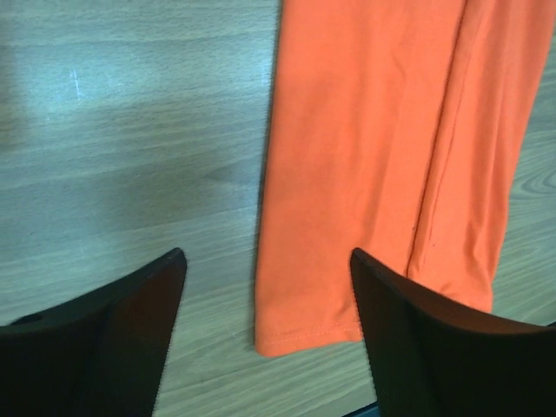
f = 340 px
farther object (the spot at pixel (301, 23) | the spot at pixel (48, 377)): the spot at pixel (301, 23)
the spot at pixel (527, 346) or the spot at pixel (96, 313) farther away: the spot at pixel (96, 313)
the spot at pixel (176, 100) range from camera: 195 millimeters
